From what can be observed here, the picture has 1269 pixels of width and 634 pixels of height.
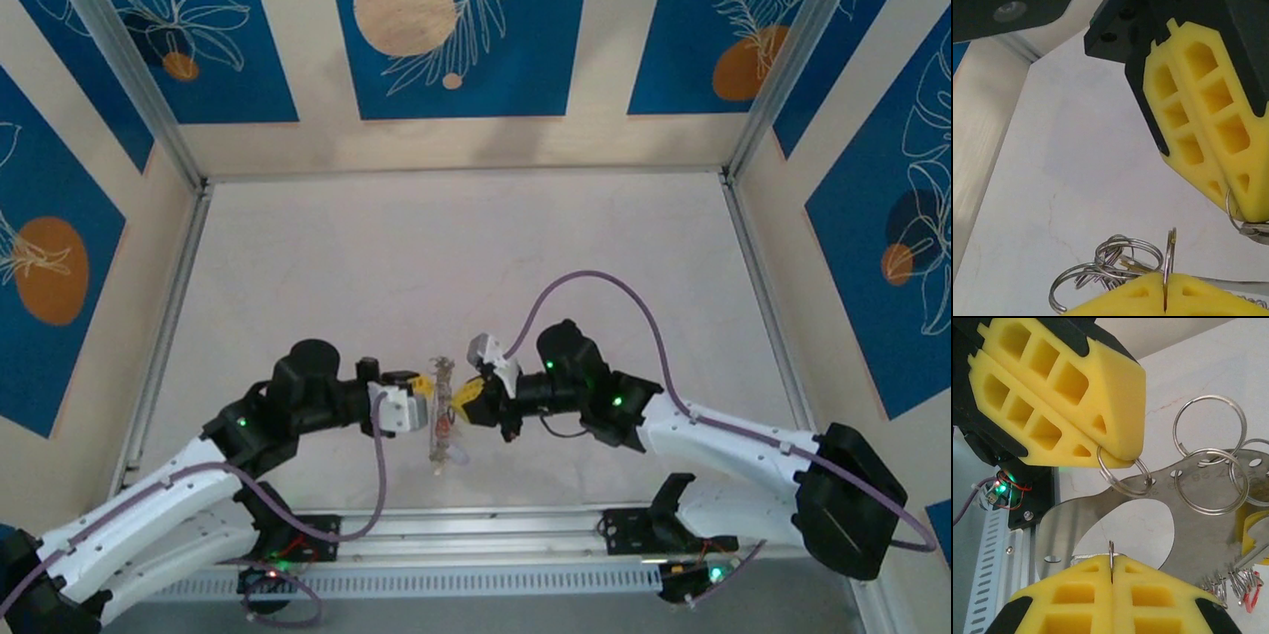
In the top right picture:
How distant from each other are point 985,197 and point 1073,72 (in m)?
0.29

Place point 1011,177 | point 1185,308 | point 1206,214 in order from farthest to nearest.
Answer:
point 1011,177 > point 1206,214 > point 1185,308

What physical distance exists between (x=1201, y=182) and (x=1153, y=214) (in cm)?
27.0

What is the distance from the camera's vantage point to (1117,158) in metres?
0.47

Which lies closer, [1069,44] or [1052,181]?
[1052,181]

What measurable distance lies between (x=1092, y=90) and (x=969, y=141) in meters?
0.30

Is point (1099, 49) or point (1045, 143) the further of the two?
point (1045, 143)

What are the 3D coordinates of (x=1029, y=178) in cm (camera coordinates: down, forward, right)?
(3.4, 61.0, -13.3)

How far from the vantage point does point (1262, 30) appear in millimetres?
88

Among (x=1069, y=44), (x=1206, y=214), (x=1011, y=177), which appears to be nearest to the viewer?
(x=1206, y=214)

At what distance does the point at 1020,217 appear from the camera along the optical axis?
0.57 meters

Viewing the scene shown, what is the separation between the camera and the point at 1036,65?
2.797 feet

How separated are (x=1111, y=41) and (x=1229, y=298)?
0.10 meters

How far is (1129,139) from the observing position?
1.541 ft

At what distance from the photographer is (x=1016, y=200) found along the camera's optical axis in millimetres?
604

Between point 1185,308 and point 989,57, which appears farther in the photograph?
point 989,57

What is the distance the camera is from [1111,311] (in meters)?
0.07

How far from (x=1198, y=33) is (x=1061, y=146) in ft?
1.66

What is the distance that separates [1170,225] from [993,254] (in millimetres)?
338

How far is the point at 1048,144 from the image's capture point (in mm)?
622

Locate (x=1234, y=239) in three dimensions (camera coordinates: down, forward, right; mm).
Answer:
(72, 296, 109)

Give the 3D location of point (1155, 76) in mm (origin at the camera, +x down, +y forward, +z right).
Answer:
(-27, 115, 15)

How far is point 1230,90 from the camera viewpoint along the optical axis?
90 mm
